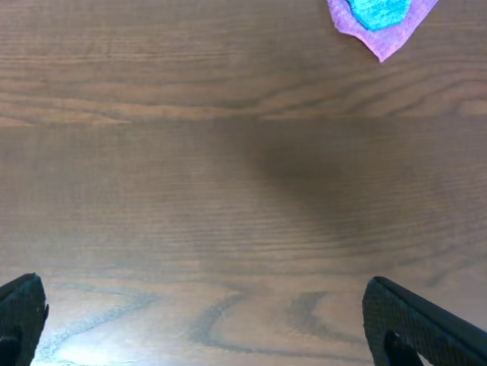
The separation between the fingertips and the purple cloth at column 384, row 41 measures 407 mm.
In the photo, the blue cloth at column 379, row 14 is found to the right of the gripper.
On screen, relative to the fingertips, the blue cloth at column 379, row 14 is higher.
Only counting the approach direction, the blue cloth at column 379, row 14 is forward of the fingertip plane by 359 mm.
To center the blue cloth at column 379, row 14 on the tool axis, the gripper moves 209 mm right and 90 mm up.
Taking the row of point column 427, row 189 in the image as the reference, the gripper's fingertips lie below it.
